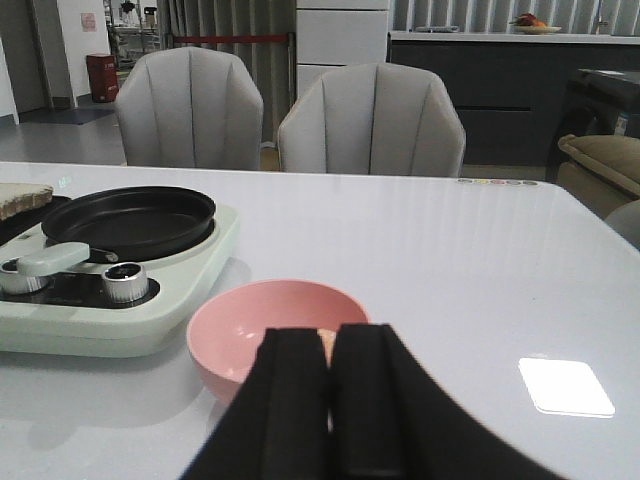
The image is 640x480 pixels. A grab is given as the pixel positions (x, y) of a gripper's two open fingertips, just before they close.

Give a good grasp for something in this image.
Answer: [[88, 294], [162, 282]]

